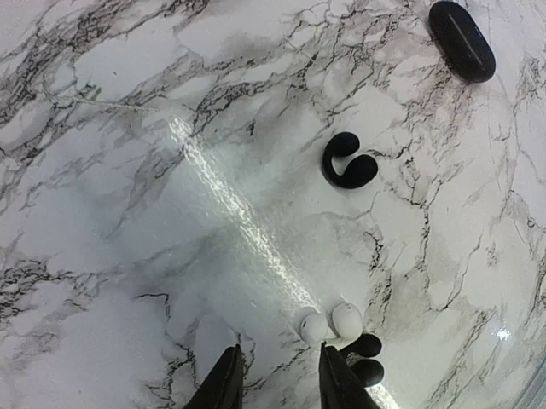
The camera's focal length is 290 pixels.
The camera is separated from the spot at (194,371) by 11.2 centimetres.
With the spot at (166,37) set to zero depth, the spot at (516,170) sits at 4.1 centimetres.
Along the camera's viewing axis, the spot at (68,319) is 10.3 centimetres out.
